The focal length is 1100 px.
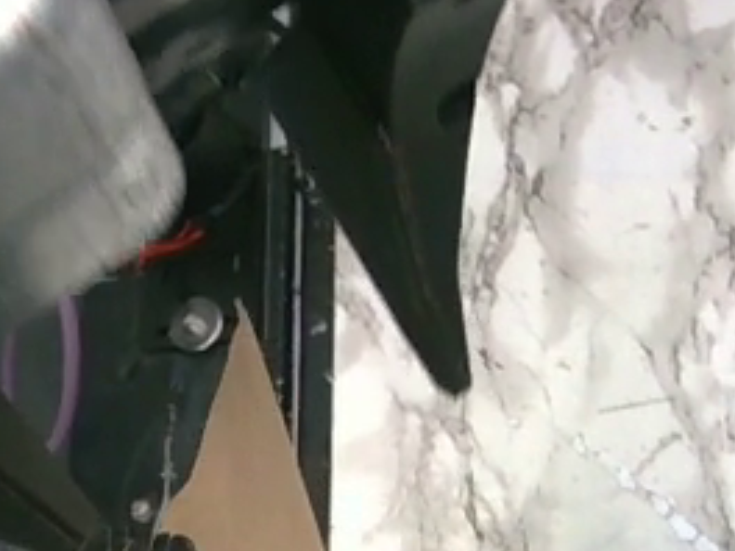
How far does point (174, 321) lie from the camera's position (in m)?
0.581

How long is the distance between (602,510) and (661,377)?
0.063 metres

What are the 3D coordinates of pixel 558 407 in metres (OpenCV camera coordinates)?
(0.083, 0.059, 0.497)

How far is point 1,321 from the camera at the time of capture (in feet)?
0.418

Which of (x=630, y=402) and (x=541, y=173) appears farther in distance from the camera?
(x=541, y=173)

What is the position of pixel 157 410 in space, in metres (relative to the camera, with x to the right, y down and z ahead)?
(-0.110, 0.071, 0.564)

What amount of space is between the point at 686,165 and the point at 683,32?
2.74 inches

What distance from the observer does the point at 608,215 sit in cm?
52.7

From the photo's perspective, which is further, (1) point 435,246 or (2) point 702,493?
(2) point 702,493

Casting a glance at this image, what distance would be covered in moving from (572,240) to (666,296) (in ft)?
0.167

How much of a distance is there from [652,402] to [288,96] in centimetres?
32.4

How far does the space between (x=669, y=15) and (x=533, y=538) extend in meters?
0.257

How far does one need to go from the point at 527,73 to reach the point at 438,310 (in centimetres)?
38.3

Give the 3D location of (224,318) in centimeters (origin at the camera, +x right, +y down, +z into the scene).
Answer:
(-7.5, 2.3, 57.0)

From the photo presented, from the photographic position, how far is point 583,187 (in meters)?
0.537

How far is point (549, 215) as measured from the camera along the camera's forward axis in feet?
1.760

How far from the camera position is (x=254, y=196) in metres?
0.596

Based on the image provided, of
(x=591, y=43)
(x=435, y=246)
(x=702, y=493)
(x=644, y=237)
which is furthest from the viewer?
(x=591, y=43)

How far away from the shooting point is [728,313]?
19.32 inches

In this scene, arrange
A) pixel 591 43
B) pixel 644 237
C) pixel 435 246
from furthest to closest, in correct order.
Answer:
pixel 591 43 → pixel 644 237 → pixel 435 246

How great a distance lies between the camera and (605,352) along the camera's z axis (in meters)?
0.501

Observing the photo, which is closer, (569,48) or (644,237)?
(644,237)

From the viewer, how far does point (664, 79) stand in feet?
1.791
